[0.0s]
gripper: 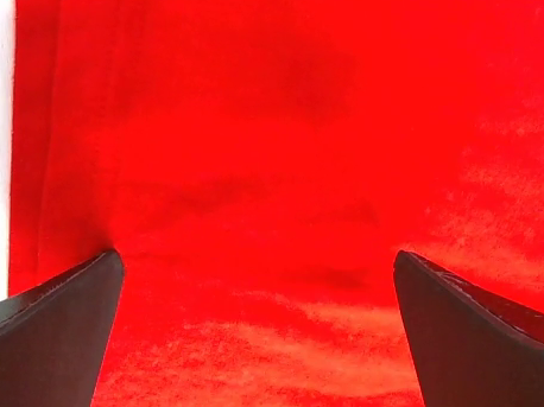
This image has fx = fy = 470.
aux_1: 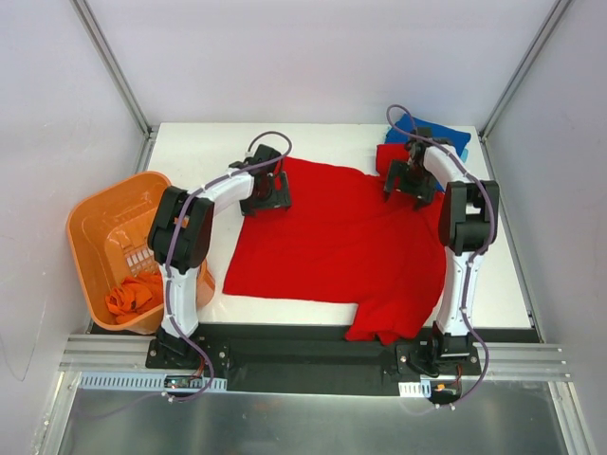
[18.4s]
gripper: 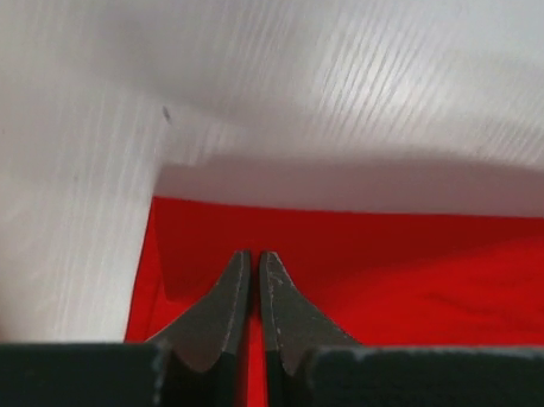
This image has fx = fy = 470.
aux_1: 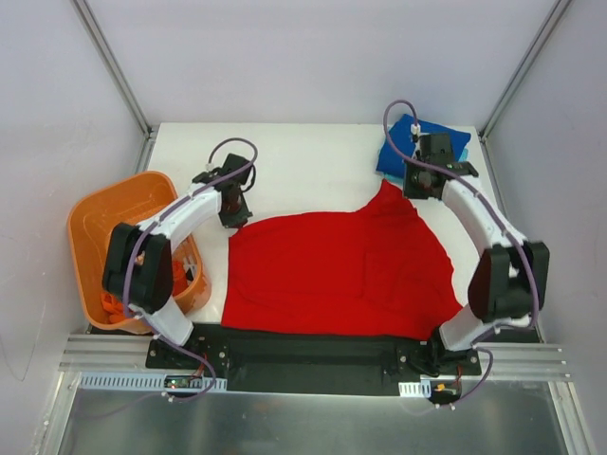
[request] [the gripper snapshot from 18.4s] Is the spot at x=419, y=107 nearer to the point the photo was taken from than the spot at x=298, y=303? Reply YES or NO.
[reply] NO.
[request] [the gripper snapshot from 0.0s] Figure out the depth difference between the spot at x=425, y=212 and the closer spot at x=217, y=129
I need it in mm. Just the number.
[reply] 21
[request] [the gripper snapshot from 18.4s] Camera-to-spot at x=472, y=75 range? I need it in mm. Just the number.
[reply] 184
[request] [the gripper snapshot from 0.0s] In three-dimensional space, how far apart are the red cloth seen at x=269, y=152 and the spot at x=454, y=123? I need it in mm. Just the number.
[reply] 56
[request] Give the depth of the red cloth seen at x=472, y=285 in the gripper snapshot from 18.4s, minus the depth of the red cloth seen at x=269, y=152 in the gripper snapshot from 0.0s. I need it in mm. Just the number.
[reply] 97
